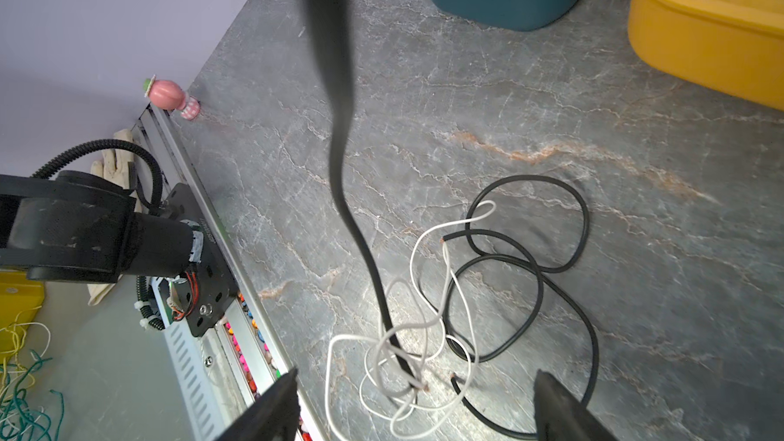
Straight-line distance, gripper fingertips to the teal bin seen at (516, 0)?
approx 24.1 centimeters
How far in front of the tool tip does the yellow bin seen at (730, 40) sit along the gripper's pointing direction, ignoring sideways offset?
Roughly 10.1 centimeters ahead of the tips.
For the next grasp on the yellow bin seen at (730, 40), shift left or shift right?
From what I can see, right.
